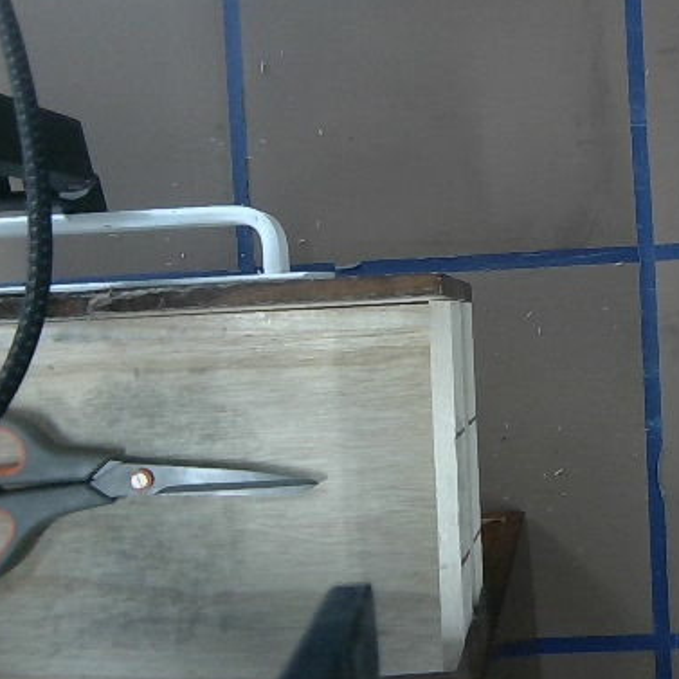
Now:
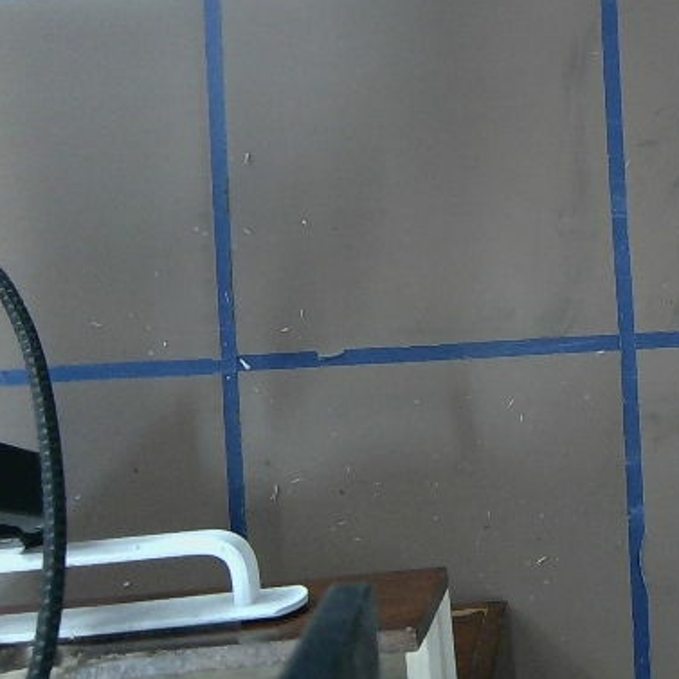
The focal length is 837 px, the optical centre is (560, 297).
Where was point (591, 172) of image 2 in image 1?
[610, 80]
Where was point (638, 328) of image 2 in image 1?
[657, 240]
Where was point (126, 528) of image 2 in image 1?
hidden
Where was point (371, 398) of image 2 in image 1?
hidden
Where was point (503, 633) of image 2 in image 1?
[521, 543]
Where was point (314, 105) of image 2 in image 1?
[329, 13]
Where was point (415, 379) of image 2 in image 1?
hidden
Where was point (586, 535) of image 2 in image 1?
[603, 448]
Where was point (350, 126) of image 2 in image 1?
[365, 35]
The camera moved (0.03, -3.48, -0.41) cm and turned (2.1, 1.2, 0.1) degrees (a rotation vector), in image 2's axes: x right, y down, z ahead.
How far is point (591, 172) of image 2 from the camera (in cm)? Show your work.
Same point in image 1: (610, 80)
Lens distortion: small
Without the rotation = (610, 80) rotated by (-2.1, -1.2, -0.1) degrees = (592, 113)
Shift in y = 113 - 172 = -59 px
Pixels from centre = 113 - 297 = -184 px
Depth = (focal length * move down - pixels from centre * move ahead) / shift = (837 * (-3.48) - (-184) * (-0.41)) / (-59) = (-2912.76 - 75.44) / (-59) = -2988.2 / (-59) = 50.6 cm
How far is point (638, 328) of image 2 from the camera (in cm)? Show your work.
Same point in image 1: (657, 240)
Lens distortion: small
Without the rotation = (657, 240) rotated by (-2.1, -1.2, -0.1) degrees = (639, 271)
Shift in y = 271 - 328 = -57 px
Pixels from centre = 271 - 297 = -26 px
Depth = (focal length * move down - pixels from centre * move ahead) / shift = (837 * (-3.48) - (-26) * (-0.41)) / (-57) = (-2912.76 - 10.66) / (-57) = -2923.42 / (-57) = 51.3 cm
